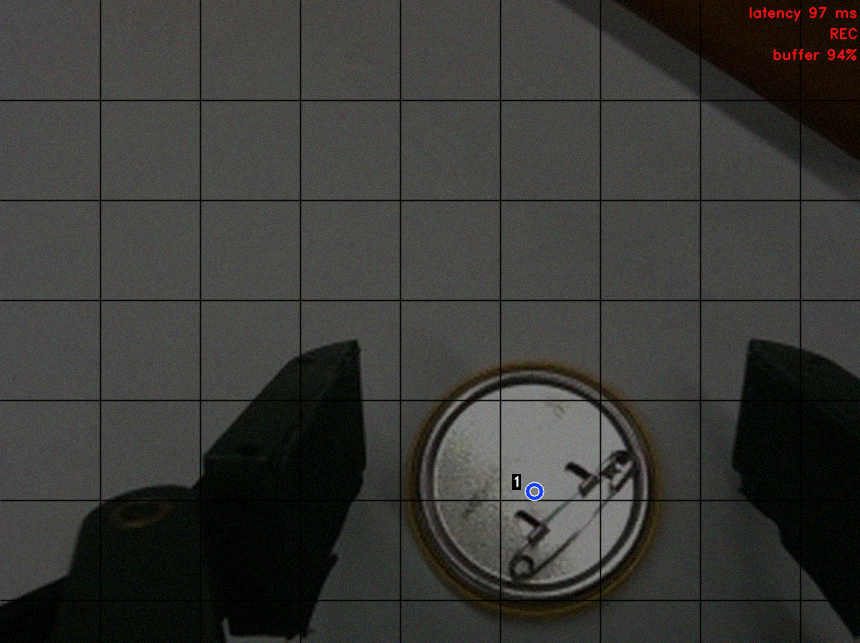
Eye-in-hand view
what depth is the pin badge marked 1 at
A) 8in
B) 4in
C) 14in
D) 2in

B)

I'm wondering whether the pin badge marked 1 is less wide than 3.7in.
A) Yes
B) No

A)

